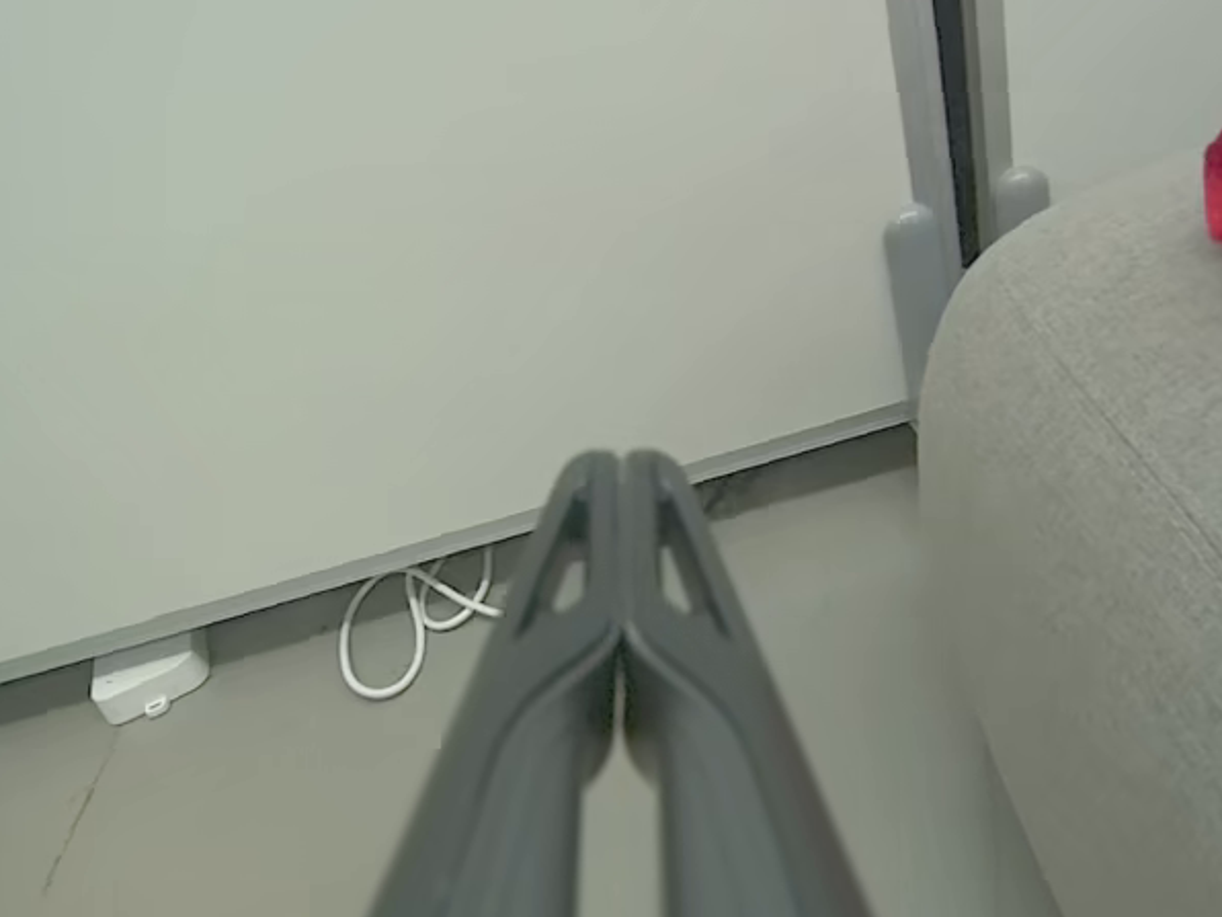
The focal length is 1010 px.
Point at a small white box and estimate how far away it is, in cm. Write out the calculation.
Location: (158, 669)
Opposite edges: (91, 697), (207, 663)
Span in pixels = √((207 − 91)² + (697 − 663)²) = 121 px
Real span ≈ 9.9 cm
Distance from the camera = focal length × real span / span in pixels = 1010 × 9.9 / 121 = 82.6 cm
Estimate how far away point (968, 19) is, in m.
0.65
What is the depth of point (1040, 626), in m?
0.35
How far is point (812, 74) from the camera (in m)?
0.65
